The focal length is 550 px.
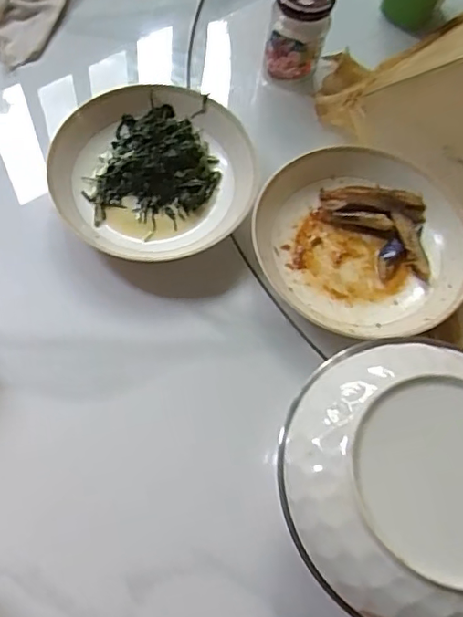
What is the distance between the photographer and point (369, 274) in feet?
1.787

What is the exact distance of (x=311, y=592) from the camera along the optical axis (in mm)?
413

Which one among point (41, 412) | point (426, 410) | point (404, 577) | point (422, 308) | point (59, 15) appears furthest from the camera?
point (59, 15)

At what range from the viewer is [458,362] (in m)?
0.419

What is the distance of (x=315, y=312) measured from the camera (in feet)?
1.661

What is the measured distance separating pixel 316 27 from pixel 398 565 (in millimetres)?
502

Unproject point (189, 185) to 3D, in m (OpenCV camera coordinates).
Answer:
(-0.043, -0.121, 0.543)

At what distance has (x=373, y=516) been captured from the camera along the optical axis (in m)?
0.353

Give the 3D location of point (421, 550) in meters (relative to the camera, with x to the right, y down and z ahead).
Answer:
(0.113, 0.147, 0.347)

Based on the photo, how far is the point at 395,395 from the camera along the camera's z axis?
38.7cm

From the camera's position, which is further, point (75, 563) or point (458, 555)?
point (75, 563)

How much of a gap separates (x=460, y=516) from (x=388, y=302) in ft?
0.721

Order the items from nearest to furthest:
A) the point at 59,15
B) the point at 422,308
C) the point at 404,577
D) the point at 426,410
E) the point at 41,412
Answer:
the point at 404,577 → the point at 426,410 → the point at 41,412 → the point at 422,308 → the point at 59,15

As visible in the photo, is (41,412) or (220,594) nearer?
(220,594)

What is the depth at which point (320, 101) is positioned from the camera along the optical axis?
0.632 m

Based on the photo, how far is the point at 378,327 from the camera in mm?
511

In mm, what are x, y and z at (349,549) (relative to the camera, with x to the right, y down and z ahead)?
(72, 150, 350)

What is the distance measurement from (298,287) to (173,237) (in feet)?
0.416

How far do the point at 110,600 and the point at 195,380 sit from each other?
18.8 centimetres

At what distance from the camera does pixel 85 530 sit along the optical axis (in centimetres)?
42.8

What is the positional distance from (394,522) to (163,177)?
36.2 cm

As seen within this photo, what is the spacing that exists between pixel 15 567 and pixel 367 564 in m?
0.260

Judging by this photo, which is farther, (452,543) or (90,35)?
(90,35)
